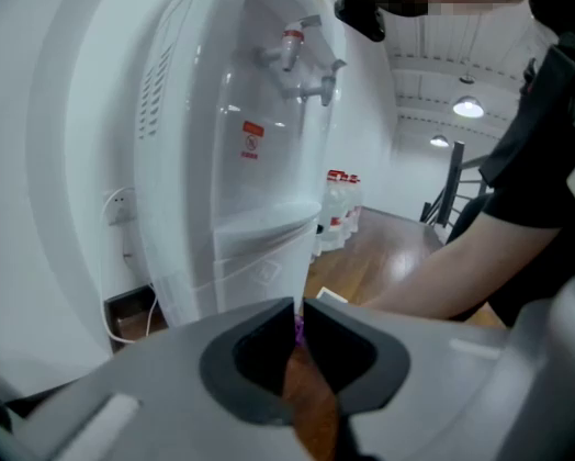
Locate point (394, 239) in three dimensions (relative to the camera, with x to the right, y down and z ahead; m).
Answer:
(1.013, 0.102, 1.410)

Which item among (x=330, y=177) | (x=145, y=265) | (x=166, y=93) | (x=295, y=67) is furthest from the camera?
(x=330, y=177)

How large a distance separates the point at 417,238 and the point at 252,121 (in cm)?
198.2

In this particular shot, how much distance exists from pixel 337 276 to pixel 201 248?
807 millimetres

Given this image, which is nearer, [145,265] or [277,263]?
[277,263]

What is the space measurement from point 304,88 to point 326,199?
765mm

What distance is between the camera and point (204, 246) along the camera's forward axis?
0.474ft

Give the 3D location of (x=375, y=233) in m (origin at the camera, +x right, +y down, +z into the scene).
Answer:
(0.878, 0.037, 1.531)

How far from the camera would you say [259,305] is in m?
0.096

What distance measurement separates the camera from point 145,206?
0.210m

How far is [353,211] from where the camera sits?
1300 millimetres

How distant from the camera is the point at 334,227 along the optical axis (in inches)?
39.15

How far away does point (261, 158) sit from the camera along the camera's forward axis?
202 mm

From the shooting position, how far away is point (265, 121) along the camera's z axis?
0.600 ft

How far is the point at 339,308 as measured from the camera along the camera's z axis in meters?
0.089

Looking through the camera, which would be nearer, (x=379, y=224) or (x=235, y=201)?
(x=235, y=201)

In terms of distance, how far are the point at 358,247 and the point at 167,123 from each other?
1270 mm

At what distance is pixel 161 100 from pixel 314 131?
0.248 meters

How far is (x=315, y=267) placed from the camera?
35.06 inches

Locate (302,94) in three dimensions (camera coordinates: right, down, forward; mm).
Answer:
(24, -219, 217)

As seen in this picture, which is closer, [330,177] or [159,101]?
[159,101]

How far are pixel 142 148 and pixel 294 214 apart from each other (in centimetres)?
25.2

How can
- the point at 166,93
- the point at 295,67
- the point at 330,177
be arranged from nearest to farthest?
the point at 166,93
the point at 295,67
the point at 330,177
